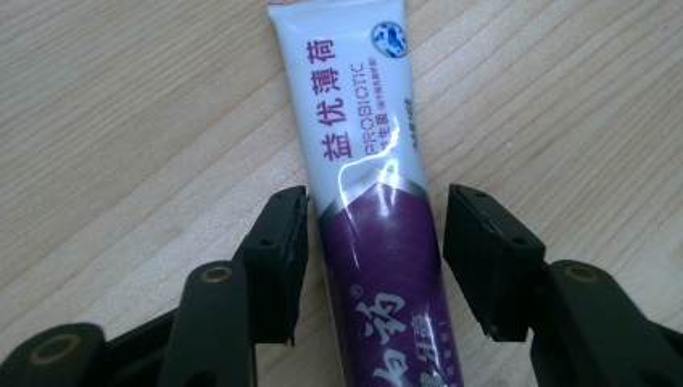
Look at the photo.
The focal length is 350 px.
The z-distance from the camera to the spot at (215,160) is 11.5cm.
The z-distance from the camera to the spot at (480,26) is 12.0cm.
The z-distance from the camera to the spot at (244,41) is 11.9cm.
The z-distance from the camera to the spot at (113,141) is 11.6cm.
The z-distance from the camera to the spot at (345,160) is 9.8cm.
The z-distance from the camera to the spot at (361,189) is 9.7cm.
